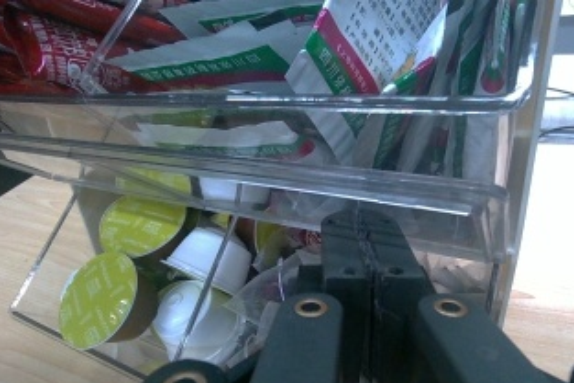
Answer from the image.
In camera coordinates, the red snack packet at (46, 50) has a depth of 12.3 centimeters.
